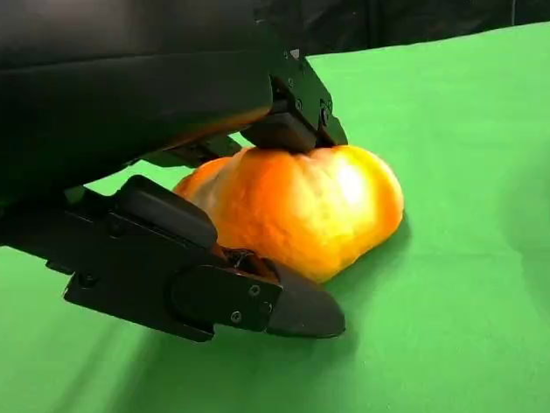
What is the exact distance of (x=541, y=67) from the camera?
0.888ft

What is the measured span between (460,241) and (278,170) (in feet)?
0.28

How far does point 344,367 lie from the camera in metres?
0.11

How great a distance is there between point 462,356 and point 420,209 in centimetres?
7.8

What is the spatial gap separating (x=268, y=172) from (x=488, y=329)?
9.0 cm

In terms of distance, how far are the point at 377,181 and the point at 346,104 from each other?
186 millimetres

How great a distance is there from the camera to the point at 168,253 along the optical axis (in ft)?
0.27

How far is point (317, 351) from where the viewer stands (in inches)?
4.73

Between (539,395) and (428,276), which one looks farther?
(428,276)

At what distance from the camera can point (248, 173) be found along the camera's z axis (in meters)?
0.12

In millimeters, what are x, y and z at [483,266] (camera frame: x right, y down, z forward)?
(81, 23, 132)

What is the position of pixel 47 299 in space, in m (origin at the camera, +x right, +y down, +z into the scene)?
(-0.121, 0.050, 0.182)

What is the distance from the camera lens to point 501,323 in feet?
0.37

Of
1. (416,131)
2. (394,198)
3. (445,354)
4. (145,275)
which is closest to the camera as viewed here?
(145,275)

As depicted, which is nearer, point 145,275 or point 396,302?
point 145,275

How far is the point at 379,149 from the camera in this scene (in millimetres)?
227

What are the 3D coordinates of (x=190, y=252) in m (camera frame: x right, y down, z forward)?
(-0.021, 0.011, 0.084)

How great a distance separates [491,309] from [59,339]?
7.06 inches

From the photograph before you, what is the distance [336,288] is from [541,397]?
7.1 centimetres

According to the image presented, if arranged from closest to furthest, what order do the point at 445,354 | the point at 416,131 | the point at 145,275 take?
the point at 145,275 < the point at 445,354 < the point at 416,131

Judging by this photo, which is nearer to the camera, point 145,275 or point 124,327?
point 145,275

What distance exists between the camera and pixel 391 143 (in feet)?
0.75

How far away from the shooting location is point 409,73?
0.34 m
